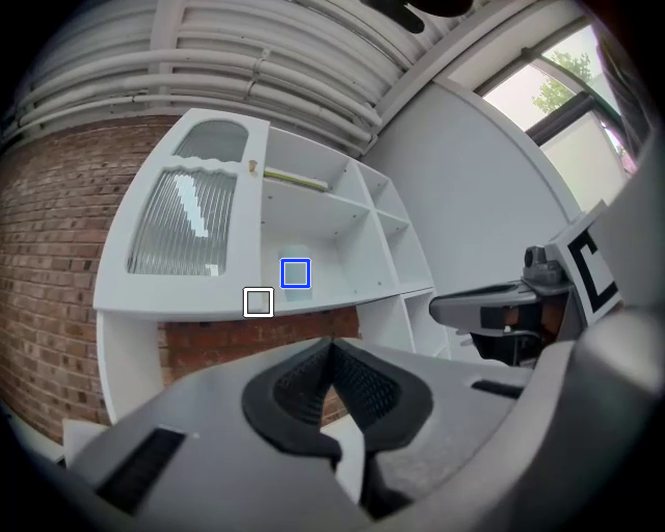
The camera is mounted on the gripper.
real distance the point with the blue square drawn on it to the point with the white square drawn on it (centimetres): 11
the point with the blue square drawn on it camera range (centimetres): 32
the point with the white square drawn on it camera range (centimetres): 24
